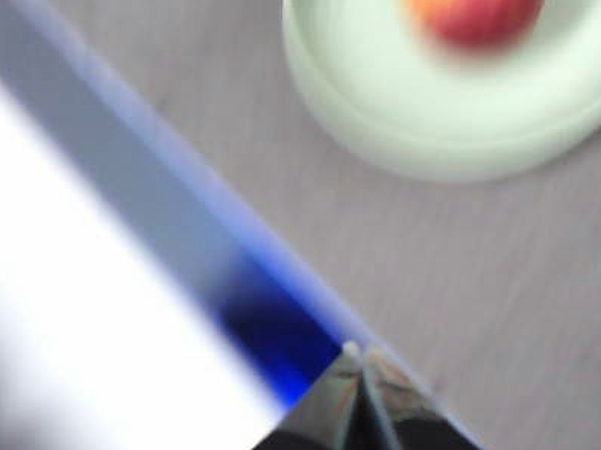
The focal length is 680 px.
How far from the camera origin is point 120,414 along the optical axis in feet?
1.220

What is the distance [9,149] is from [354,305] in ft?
0.795

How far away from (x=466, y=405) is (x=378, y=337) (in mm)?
55

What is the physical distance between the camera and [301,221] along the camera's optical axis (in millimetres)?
376

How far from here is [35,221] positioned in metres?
0.423

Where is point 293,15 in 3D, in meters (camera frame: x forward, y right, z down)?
(0.408, -0.004, -0.124)

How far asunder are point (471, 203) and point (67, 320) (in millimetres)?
232

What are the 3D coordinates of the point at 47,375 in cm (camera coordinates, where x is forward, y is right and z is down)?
(39.1, -13.8, 8.3)

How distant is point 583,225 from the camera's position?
32.9cm

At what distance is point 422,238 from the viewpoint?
353 mm

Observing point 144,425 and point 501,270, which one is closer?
point 501,270

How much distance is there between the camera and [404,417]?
0.100 meters

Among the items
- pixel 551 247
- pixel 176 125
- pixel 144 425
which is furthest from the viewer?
pixel 176 125

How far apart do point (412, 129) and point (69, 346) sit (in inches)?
8.79

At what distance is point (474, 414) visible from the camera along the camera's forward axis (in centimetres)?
32.2

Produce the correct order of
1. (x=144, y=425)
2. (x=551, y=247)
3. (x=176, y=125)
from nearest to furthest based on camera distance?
(x=551, y=247)
(x=144, y=425)
(x=176, y=125)

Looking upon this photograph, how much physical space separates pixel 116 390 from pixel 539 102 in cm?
27.2

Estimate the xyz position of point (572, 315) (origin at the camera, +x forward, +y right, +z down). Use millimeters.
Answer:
(319, 131, 44)

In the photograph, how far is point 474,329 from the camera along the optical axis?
0.332m

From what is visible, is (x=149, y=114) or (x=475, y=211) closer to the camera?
(x=475, y=211)

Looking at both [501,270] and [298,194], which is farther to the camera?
[298,194]

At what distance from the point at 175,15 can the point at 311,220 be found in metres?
0.165

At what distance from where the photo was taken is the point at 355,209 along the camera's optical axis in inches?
14.49
